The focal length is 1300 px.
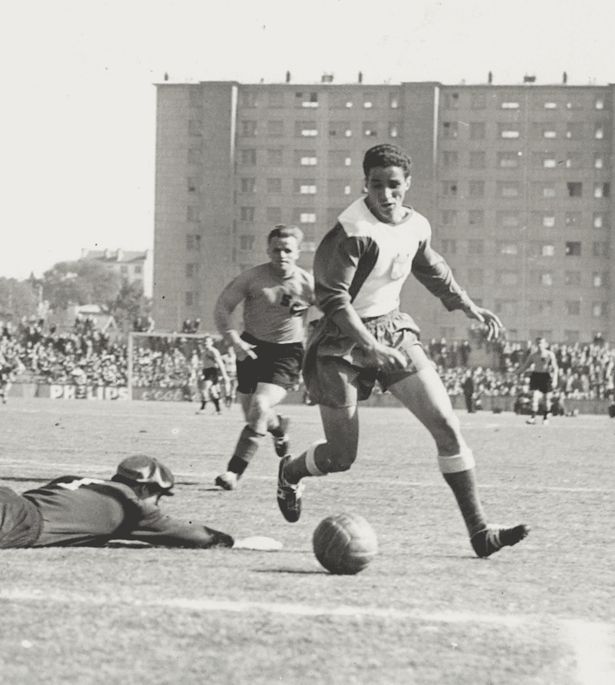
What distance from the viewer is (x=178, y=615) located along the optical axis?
414 centimetres

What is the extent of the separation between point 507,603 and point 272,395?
5.45 meters

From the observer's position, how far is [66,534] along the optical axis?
5711mm

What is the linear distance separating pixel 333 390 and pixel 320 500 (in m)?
2.61

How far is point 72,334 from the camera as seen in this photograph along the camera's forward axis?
65.4 m

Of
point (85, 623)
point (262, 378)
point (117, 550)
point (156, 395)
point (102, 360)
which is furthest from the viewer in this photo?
point (102, 360)

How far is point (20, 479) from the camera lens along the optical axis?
977cm

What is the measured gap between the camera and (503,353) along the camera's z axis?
231 ft

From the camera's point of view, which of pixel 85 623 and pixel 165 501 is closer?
pixel 85 623

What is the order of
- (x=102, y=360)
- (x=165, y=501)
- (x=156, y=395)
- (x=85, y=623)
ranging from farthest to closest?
(x=102, y=360)
(x=156, y=395)
(x=165, y=501)
(x=85, y=623)

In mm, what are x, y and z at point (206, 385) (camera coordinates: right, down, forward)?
(-2448, 1050, 31594)

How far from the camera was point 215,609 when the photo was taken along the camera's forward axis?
14.0 ft

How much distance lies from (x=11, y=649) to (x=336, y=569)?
1.96 m

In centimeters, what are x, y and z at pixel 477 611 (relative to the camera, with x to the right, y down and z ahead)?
(58, 91, 442)

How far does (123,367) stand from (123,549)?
50954 millimetres

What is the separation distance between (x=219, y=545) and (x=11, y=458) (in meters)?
6.60

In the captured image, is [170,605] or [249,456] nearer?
[170,605]

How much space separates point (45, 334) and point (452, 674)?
6248 cm

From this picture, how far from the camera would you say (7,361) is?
1907 inches

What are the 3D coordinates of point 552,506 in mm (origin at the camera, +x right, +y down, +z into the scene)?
(1647, 1106, 8758)

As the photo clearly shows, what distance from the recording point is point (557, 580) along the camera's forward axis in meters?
5.27

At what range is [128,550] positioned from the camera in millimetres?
5832

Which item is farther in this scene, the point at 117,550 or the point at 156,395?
the point at 156,395
